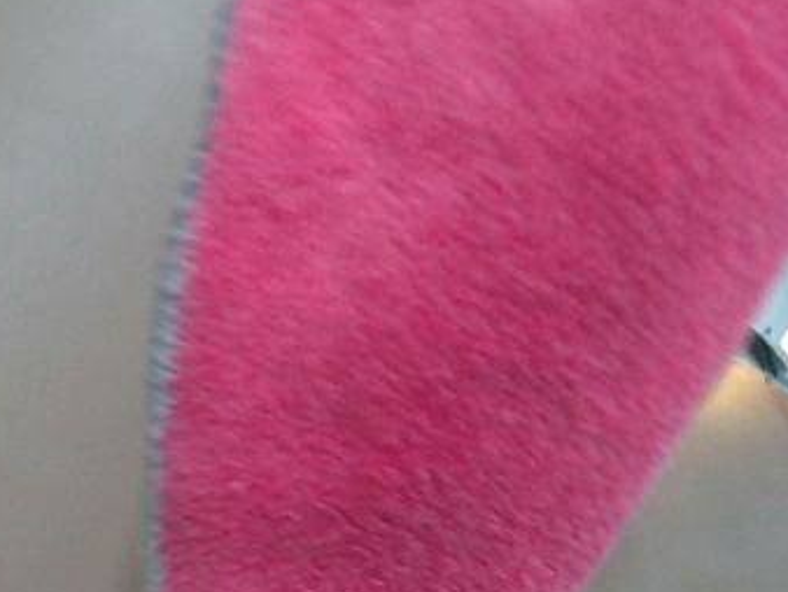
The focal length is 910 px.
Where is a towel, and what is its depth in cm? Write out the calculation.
Position in the image: (539, 285)
Edges: (231, 32), (736, 349)
Span in pixels = sqrt((736 - 231)^2 + (349 - 32)^2) = 596 px
True span ≈ 8.3 cm
Distance from the camera = focal length * true span / span in pixels = 910 * 8.3 / 596 = 12.7 cm
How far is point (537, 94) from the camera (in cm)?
12.0
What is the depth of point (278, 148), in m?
0.128
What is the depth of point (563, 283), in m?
0.127
